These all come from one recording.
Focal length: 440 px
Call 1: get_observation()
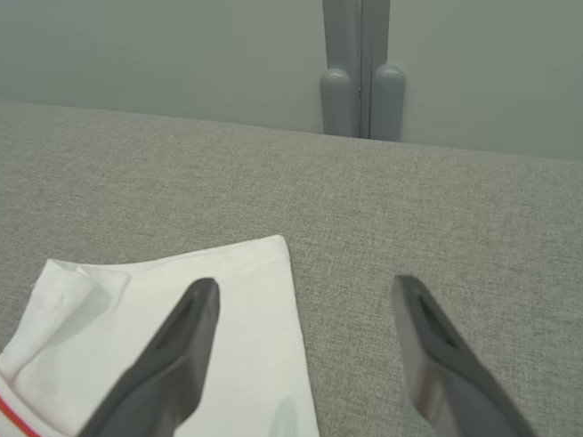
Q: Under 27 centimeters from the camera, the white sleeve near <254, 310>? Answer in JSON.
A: {"estimate": true}
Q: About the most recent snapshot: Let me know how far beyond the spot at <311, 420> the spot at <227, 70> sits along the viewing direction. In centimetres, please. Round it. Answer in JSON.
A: {"estimate_cm": 34}
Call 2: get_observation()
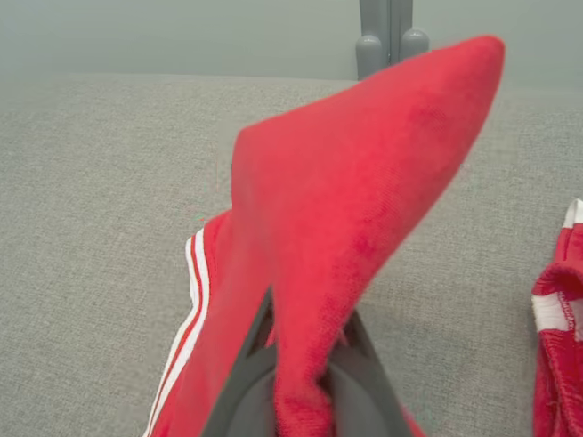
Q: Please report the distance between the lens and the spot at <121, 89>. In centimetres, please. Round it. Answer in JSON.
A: {"estimate_cm": 40}
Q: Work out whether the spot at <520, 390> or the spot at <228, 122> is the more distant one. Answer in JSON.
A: {"estimate": "spot at <228, 122>"}
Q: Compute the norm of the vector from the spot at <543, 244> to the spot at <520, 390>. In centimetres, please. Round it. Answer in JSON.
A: {"estimate_cm": 9}
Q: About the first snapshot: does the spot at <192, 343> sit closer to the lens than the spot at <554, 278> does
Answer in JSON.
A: {"estimate": true}
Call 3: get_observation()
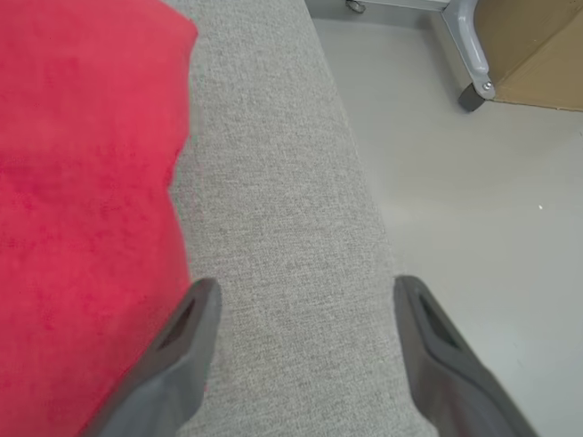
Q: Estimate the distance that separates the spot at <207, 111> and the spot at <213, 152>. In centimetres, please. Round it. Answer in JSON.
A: {"estimate_cm": 2}
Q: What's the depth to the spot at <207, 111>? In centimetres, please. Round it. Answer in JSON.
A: {"estimate_cm": 19}
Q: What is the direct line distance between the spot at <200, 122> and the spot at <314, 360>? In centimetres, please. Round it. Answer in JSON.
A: {"estimate_cm": 11}
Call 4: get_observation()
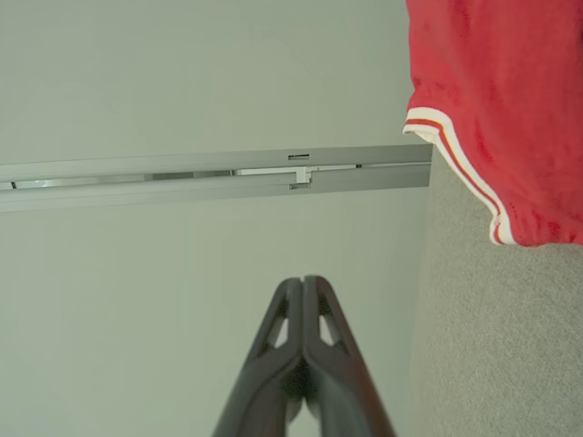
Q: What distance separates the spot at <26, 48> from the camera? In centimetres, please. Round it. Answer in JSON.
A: {"estimate_cm": 52}
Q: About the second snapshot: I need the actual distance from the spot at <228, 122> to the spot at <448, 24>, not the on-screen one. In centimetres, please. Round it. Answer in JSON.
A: {"estimate_cm": 33}
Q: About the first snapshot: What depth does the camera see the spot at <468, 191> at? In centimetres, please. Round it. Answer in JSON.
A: {"estimate_cm": 22}
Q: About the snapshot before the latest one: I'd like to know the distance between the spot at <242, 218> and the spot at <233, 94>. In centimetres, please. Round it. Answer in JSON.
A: {"estimate_cm": 6}
